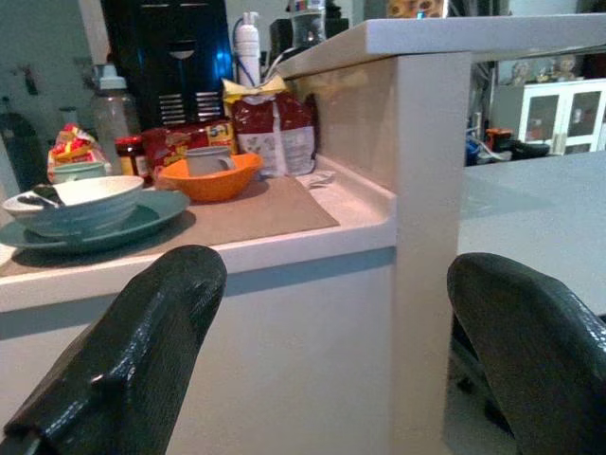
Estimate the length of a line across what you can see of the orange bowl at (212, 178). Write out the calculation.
Real span ~ 13.2 cm
Endpoints: (168, 183), (253, 175)
Apparent span = sqrt((253 - 168)**2 + (183 - 175)**2) = 85 px
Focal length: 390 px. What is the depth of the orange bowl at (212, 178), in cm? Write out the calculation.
Depth = focal length * real span / apparent span = 390 * 13.2 / 85 = 60.6 cm
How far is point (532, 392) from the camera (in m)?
0.07
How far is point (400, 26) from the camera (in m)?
0.40
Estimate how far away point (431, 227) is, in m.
0.50
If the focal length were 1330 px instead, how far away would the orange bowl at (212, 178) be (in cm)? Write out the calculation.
Depth = focal length * real span / apparent span = 1330 * 13.2 / 85 = 206.5 cm
